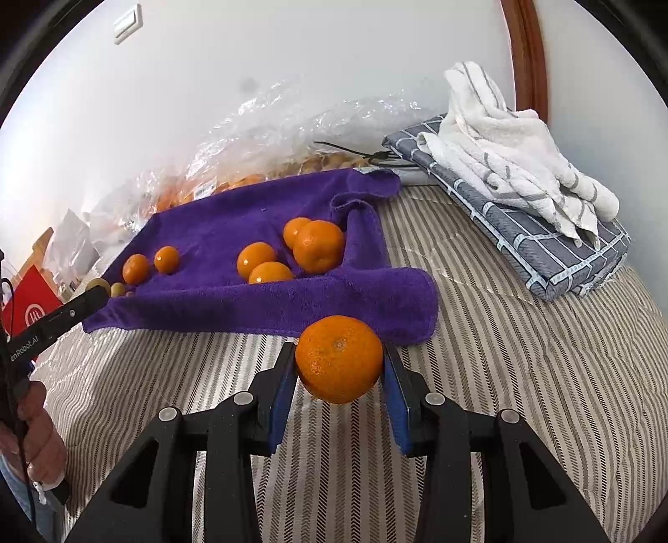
the orange at (339, 353)_width - 4 cm
Euclidean distance the orange at (339, 353) to the purple cloth at (205, 296) - 12 cm
the orange at (339, 353) range from camera - 10 cm
